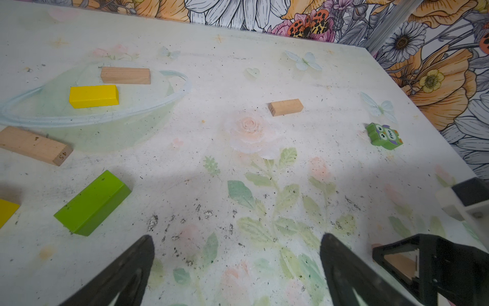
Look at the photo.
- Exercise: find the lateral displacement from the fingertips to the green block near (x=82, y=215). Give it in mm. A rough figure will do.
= 163 to the left
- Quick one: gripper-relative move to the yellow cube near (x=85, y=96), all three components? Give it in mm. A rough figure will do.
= 234 to the left, 34 up, 213 forward
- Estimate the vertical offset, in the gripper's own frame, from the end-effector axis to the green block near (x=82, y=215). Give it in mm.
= 53 down
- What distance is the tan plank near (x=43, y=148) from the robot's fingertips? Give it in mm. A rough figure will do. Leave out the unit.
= 280
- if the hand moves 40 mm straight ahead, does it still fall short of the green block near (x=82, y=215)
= yes
